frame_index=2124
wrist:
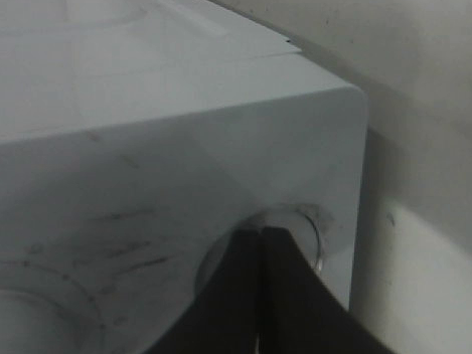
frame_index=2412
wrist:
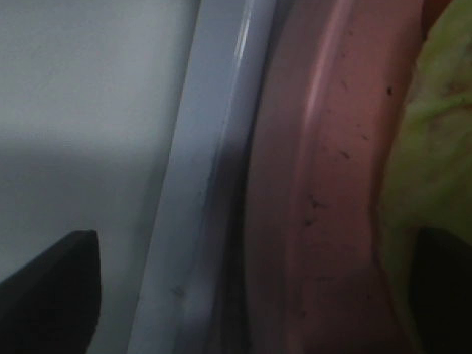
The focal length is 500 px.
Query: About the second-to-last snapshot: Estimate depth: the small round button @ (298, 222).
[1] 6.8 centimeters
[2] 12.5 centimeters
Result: 2
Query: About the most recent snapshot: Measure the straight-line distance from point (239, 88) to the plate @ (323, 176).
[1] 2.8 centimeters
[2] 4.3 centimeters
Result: 1
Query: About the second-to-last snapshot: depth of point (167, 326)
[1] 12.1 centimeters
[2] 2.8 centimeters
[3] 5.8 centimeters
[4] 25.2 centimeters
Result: 1
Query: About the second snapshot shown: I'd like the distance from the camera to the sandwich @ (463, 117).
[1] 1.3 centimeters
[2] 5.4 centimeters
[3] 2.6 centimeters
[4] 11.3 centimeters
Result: 4
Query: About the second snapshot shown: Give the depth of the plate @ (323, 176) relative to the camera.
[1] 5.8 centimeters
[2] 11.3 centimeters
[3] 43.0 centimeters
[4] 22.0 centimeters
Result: 2
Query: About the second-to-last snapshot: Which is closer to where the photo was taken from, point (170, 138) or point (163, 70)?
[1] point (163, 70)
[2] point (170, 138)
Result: 2
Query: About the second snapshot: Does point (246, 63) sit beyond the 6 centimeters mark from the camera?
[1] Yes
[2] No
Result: 1
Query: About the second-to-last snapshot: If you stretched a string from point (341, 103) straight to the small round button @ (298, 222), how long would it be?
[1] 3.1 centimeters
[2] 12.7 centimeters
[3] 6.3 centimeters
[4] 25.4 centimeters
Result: 1
